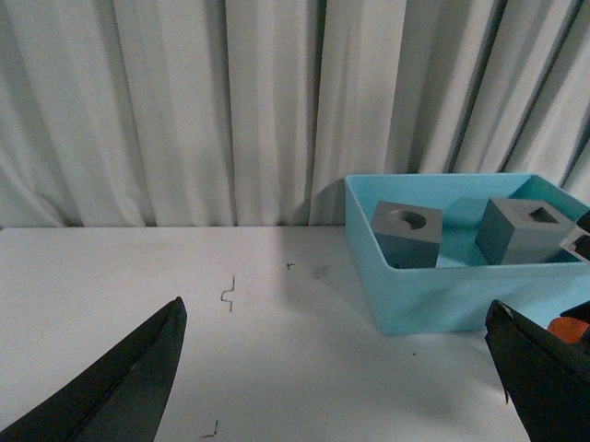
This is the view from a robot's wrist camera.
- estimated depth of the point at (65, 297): 48.1 centimeters
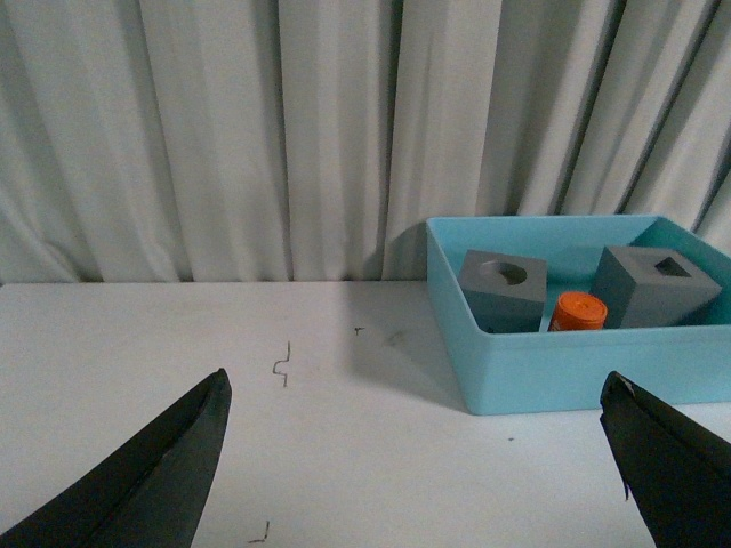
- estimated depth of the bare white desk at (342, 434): 41.3 centimeters
